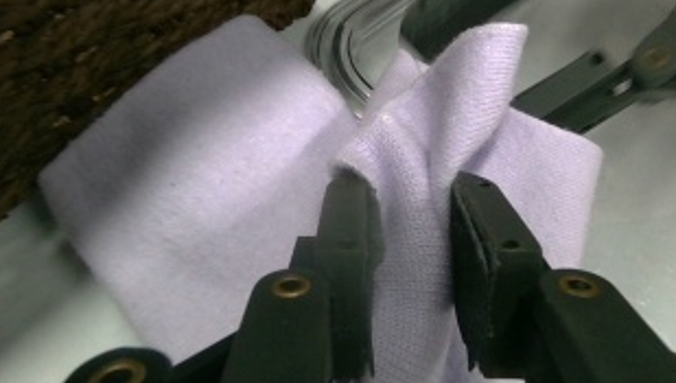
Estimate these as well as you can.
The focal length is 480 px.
Q1. Depth to the cloth located at (206,182), please. Give it in mm. Just the number.
A1. 96

Q2. Give me the range from the camera to the point at (86,191). Give it in mm. Just the number.
A2. 105

Q3. Does the camera see the point at (338,303) from a shorter distance than the point at (543,184)?
A3. yes

Q4. How much farther from the camera is the point at (206,309) than the point at (353,349)? Give it in mm. Just the number.
A4. 28

Q5. The cloth located at (206,182) from the point at (351,204), distance? Give it in mm. Just the number.
A5. 32

